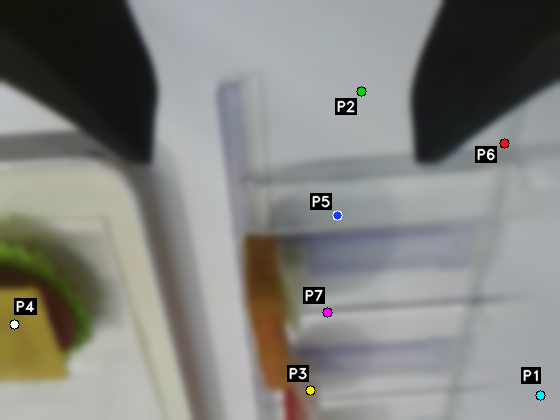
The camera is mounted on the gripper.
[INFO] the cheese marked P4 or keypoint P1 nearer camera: The cheese marked P4
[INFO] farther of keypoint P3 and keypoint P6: Keypoint P3
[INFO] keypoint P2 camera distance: 28.9 centimetres
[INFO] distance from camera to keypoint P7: 37.7 centimetres
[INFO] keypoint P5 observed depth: 33.1 centimetres
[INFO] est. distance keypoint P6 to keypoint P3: 22.7 centimetres
